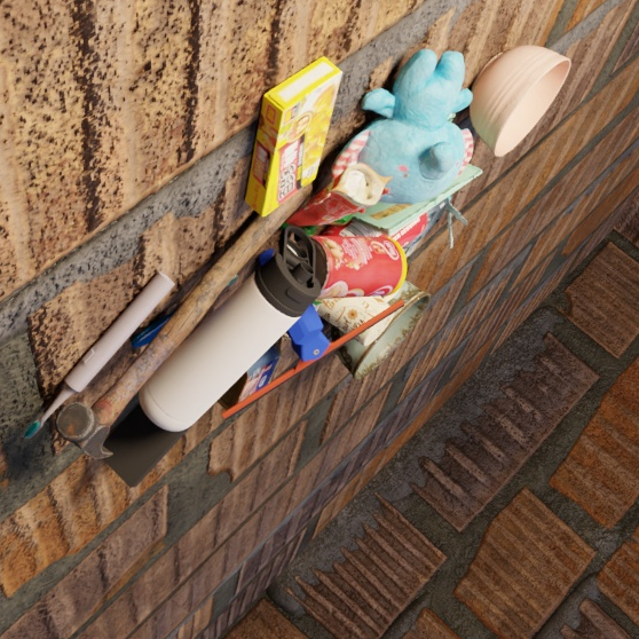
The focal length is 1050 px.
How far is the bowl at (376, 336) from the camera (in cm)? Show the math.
Endpoints: (426, 292), (356, 378)
Actual size ≈ 15.7 cm
Size in pixels = √((426 - 356)² + (378 - 292)²) = 111 px
Distance = focal length × actual size / size in pixels = 1050 × 15.7 / 111 = 148.5 cm
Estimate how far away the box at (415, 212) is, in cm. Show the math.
Endpoints: (361, 223), (473, 134)
Actual size ≈ 16.6 cm
Size in pixels = √((473 - 361)² + (223 - 134)²) = 143 px
Distance = focal length × actual size / size in pixels = 1050 × 16.6 / 143 = 121.9 cm
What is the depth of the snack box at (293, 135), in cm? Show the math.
Endpoints: (305, 66), (269, 214)
Actual size ≈ 13.6 cm
Size in pixels = √((305 - 269)² + (214 - 66)²) = 152 px
Distance = focal length × actual size / size in pixels = 1050 × 13.6 / 152 = 93.9 cm
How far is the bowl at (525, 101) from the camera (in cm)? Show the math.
Endpoints: (568, 57), (494, 154)
Actual size ≈ 15.3 cm
Size in pixels = √((568 - 494)² + (154 - 57)²) = 122 px
Distance = focal length × actual size / size in pixels = 1050 × 15.3 / 122 = 131.7 cm
